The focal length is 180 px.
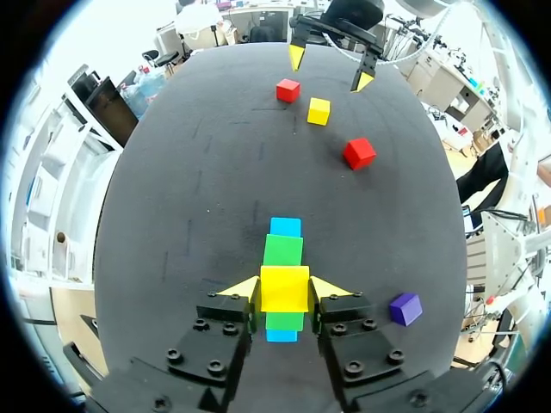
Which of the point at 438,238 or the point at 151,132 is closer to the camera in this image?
the point at 438,238

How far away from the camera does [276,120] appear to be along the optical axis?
0.26 m

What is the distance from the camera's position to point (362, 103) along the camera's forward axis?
0.946 ft

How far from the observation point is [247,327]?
70 millimetres

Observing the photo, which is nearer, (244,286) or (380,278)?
(244,286)

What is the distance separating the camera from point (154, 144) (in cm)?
25.0

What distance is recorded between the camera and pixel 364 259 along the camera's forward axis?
20.1 centimetres

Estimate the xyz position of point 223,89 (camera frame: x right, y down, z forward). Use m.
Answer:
(-0.123, -0.244, 0.293)

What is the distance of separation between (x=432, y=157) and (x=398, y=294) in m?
0.27

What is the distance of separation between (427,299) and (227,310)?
0.28 meters

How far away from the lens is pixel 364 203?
0.22 metres

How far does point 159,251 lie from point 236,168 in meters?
0.16

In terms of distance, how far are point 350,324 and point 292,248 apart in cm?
8.9

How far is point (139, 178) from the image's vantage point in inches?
9.00

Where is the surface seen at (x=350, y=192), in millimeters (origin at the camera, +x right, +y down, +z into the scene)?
(88, -24, 228)

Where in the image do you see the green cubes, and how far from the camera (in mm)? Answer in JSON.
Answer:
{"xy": [282, 249], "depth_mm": 146}

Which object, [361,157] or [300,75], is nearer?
[361,157]

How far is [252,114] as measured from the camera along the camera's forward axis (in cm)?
26.8
